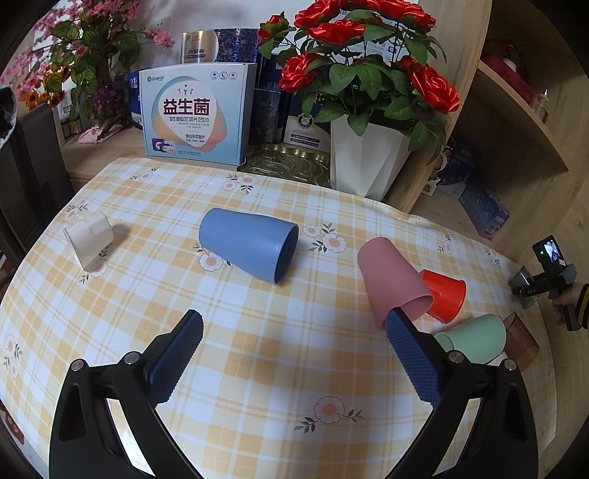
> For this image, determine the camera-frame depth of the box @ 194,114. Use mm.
399
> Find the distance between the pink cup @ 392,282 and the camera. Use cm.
22.9
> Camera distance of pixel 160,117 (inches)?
15.8
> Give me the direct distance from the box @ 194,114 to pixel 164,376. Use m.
0.498
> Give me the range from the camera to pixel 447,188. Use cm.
62.0
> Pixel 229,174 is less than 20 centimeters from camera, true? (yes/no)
No
